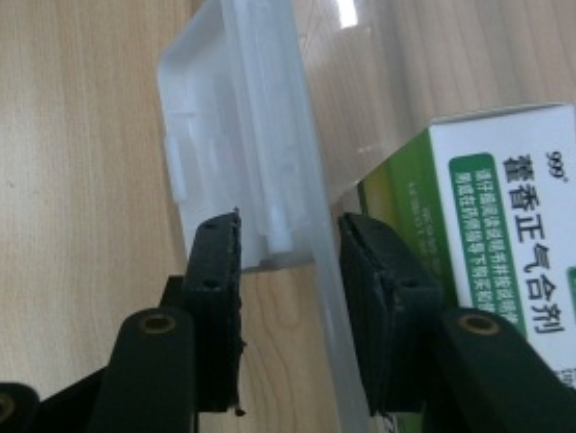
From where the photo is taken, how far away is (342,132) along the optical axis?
18.7 centimetres

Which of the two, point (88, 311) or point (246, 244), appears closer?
point (246, 244)

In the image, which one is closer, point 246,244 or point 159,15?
point 246,244

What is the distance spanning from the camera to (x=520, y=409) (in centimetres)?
5.4

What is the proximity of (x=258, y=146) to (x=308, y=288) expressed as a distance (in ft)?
0.37

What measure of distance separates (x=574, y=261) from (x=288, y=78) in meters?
0.06

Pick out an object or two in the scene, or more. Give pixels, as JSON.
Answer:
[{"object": "white latch", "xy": [227, 148]}]

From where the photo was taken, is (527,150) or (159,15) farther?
(159,15)

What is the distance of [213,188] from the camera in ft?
0.44

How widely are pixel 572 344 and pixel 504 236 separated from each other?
2.3 cm

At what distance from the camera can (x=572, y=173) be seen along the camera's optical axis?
3.48 inches

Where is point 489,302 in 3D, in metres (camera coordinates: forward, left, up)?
(0.086, -0.037, -0.016)

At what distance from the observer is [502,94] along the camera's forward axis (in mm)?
191

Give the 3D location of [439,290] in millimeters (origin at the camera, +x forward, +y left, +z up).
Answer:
(73, -24, -12)

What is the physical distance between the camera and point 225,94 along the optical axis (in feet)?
0.39

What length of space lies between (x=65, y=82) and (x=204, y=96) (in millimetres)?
95

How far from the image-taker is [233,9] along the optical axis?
0.07 metres

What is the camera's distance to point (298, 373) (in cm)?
17.6
